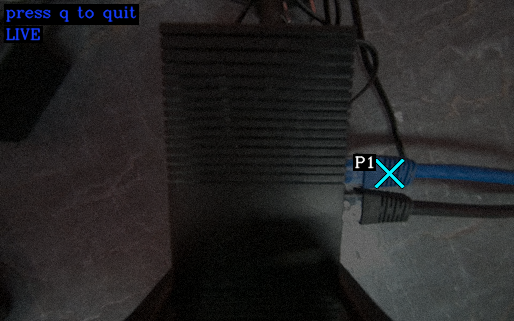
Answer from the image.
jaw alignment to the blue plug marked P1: right 6.6 centimeters; up 4.3 centimeters
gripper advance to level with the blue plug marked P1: 1.3 centimeters
